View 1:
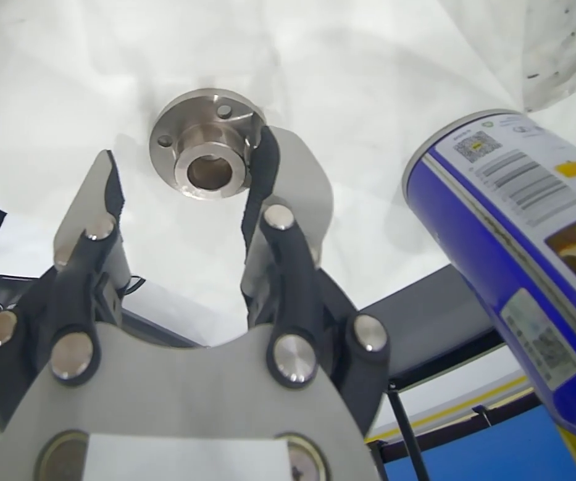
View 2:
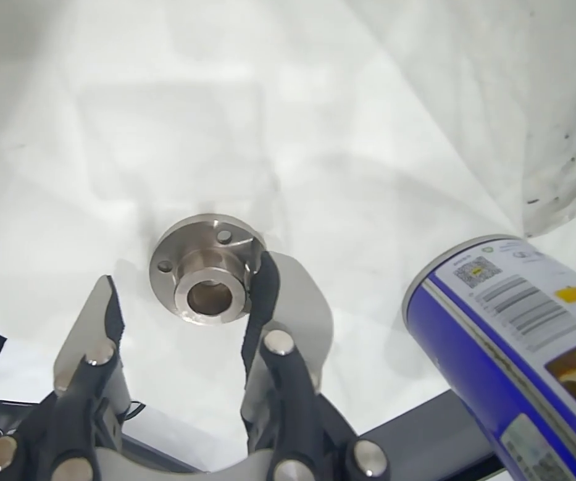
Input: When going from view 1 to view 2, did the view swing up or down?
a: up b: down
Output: a: up
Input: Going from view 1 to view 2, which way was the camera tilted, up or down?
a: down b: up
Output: b: up
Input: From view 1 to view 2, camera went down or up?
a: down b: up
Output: b: up
